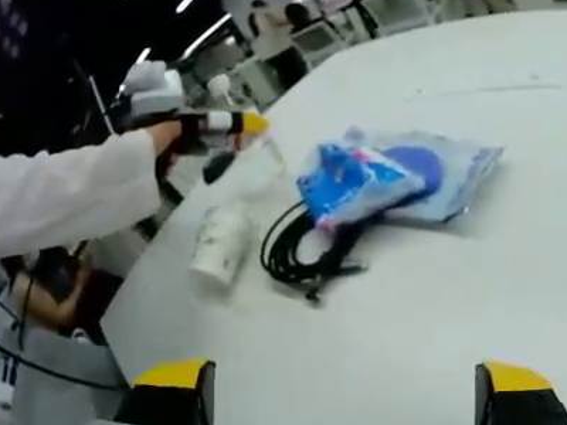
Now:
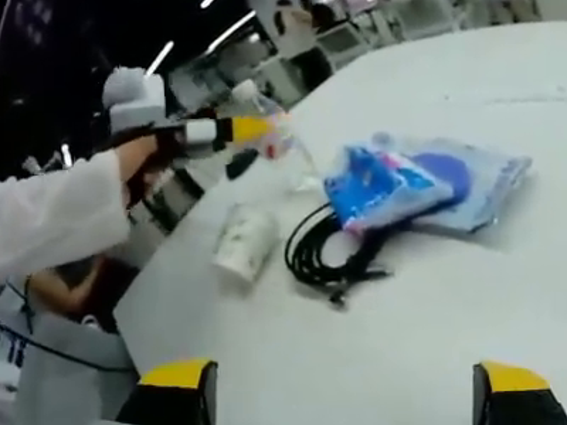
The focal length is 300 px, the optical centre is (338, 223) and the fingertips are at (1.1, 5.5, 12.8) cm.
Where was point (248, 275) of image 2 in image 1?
[225, 277]
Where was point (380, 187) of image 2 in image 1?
[353, 183]
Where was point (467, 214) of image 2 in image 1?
[439, 205]
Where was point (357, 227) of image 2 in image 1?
[330, 223]
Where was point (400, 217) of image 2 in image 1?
[371, 211]
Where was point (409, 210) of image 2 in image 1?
[381, 204]
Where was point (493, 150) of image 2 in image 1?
[465, 140]
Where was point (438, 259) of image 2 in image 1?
[411, 251]
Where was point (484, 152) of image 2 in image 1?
[455, 142]
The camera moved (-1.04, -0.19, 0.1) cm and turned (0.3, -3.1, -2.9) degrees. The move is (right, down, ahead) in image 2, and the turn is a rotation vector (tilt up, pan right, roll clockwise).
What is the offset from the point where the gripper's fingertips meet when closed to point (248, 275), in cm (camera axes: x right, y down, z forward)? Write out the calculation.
Match in image 1: (225, 277)
Lens distortion: small
Corrected for the turn = (225, 277) rotated by (-0.3, 3.1, 2.9) degrees = (241, 272)
Parallax in x = 241 - 248 = -7 px, too small to triangulate
Depth by eye ~ 31.2 cm
Right of the camera ~ -9.7 cm
Down from the camera ~ 5.6 cm
Offset = (right, down, depth) - fingertips = (-9.7, 5.6, 31.2) - (1.1, 5.5, 12.8) = (-10.8, 0.1, 18.4) cm
Is that point where the fingertips would close? no
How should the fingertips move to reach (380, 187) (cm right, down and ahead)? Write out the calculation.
Match in image 1: (353, 183)
Lens distortion: small
Corrected for the turn = (353, 183) rotated by (-0.3, 3.1, 2.9) degrees = (371, 186)
Parallax in x = 371 - 380 = -9 px, too small to triangulate
Depth by eye ~ 30.3 cm
Right of the camera = (x - centre x) * depth / focal length = (380 - 338) * 30.3 / 300 = 4.2 cm
Down from the camera = (y - centre y) * depth / focal length = (187 - 223) * 30.3 / 300 = -3.6 cm
Offset = (right, down, depth) - fingertips = (4.2, -3.6, 30.3) - (1.1, 5.5, 12.8) = (3.1, -9.1, 17.5) cm
Is that point where the fingertips would close? no
